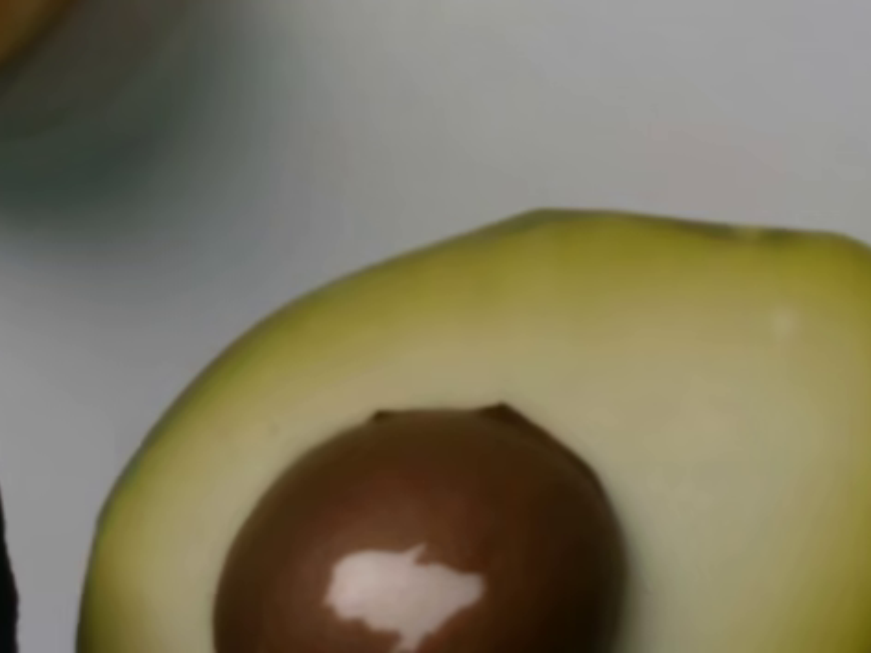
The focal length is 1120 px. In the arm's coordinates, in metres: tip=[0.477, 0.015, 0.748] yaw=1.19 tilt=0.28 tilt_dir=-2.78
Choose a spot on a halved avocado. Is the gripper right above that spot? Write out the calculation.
Halved avocado: pixel (528, 432)
Spot straight below the gripper: (407, 492)
Error right in the picture ≈ 0.013 m
Error up in the picture ≈ 0.013 m
Picture right, in the arm's axes = (cos(yaw), sin(yaw)) = (cos(1.19), sin(1.19)) = (0.372, 0.928)
Picture up, in the arm's axes = (-sin(yaw), cos(yaw)) = (-0.928, 0.372)
Move = error right × picture right + error up × picture up = 0.013 × (0.372, 0.928) + 0.013 × (-0.928, 0.372) = (-0.007, 0.017) m
Goal = tip + move = (0.477, 0.015) + (-0.007, 0.017) = (0.470, 0.032) m
Length of the move = √((-0.007)² + 0.017²) = 0.018 m
Lined up (within 0.02 m)? 0.018 < 0.02, so yes
